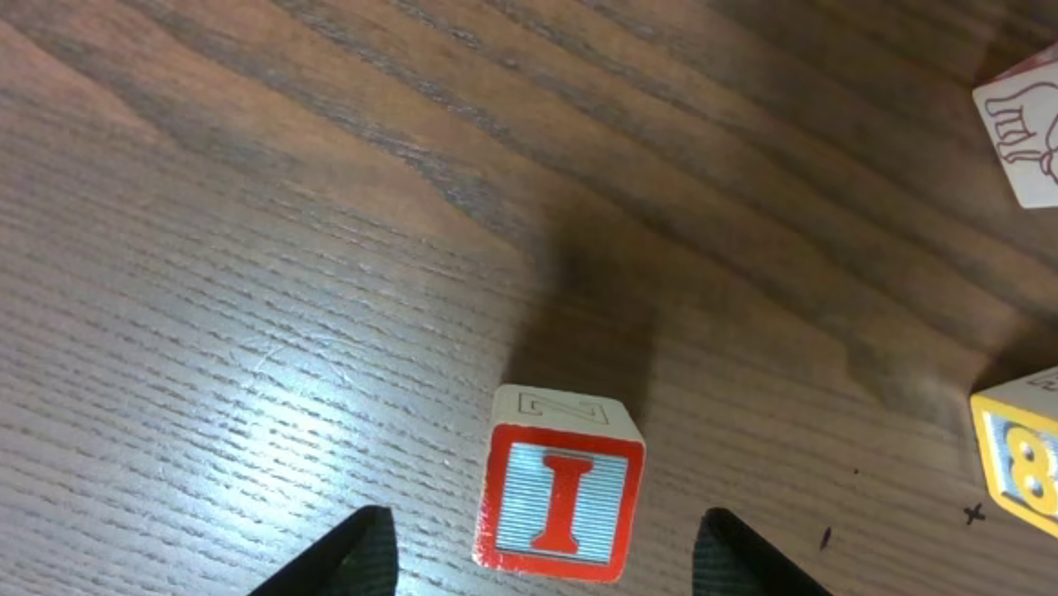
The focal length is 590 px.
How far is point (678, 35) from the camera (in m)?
0.130
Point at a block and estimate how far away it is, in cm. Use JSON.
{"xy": [565, 458], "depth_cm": 11.2}
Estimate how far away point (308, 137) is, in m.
0.131
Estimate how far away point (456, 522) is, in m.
0.145
